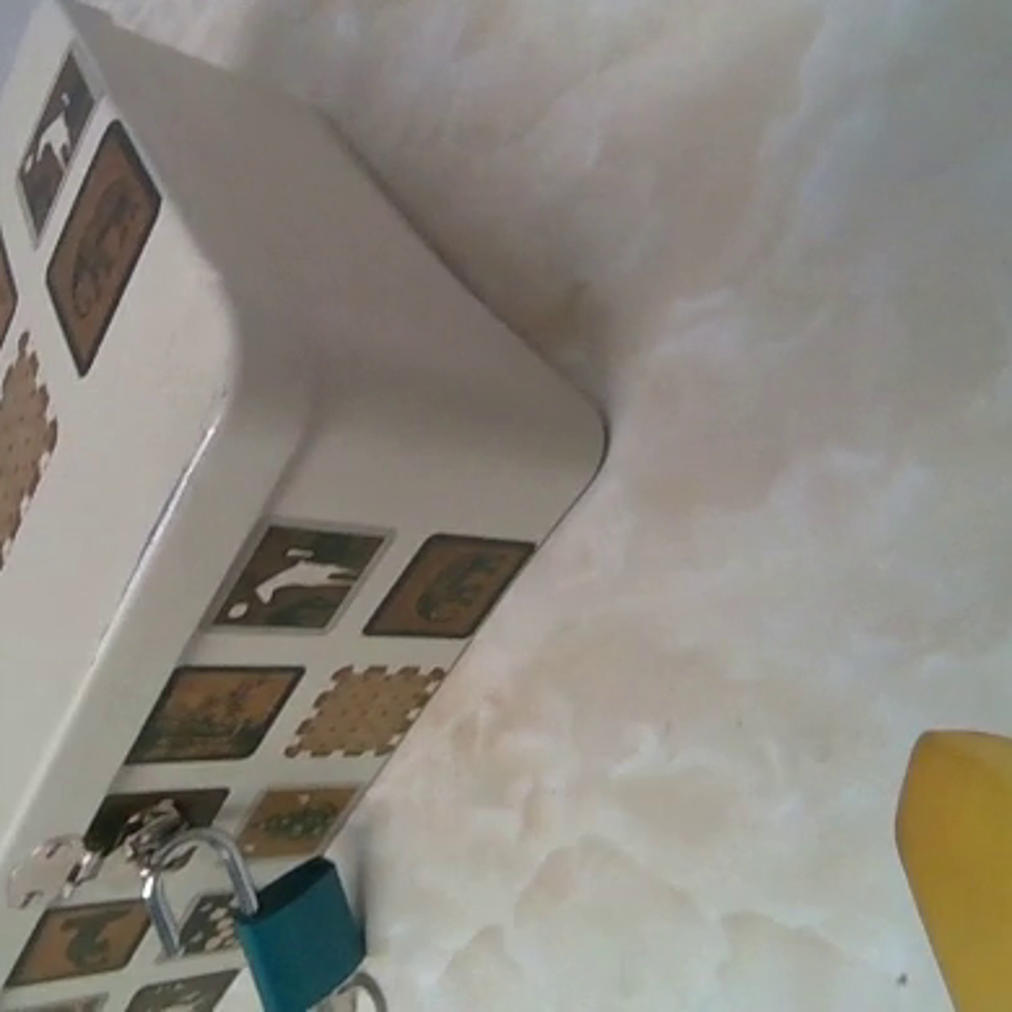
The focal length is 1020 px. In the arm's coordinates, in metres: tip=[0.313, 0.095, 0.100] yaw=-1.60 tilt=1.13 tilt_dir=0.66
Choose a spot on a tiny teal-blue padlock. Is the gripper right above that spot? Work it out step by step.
Tiny teal-blue padlock: at (304, 925)
Going straight down, the gripper lands at: (900, 762)
Error right in the picture ~ -0.125 m
Error up in the picture ~ -0.035 m
Picture right, in the arm's axes = (cos(yaw), sin(yaw)) = (cos(-1.60), sin(-1.60)) = (-0.029, -1.000)
Picture up, in the arm's axes = (-sin(yaw), cos(yaw)) = (1.000, -0.029)
Move = error right * picture right + error up * picture up = -0.125 * (-0.029, -1.000) + (-0.035) * (1.000, -0.029) = (-0.031, 0.126) m
Goal = tip + move = (0.313, 0.095) + (-0.031, 0.126) = (0.282, 0.221) m
Distance to move = sqrt((-0.031)**2 + 0.126**2) = 0.130 m
Lined up (within 0.02 m)? 0.130 >= 0.02, so no
